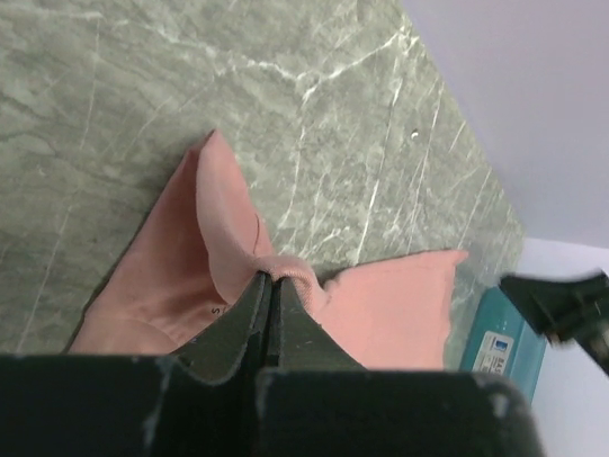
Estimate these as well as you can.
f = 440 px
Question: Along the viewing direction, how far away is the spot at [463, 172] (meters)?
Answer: roughly 0.638 m

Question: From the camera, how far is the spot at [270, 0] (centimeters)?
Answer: roughly 31.2 cm

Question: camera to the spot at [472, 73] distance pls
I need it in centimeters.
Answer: roughly 51.9 cm

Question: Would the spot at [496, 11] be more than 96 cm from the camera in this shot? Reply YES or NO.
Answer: NO

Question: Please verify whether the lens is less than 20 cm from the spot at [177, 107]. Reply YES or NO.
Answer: NO

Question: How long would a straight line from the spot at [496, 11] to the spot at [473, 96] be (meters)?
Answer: roughly 0.148 m

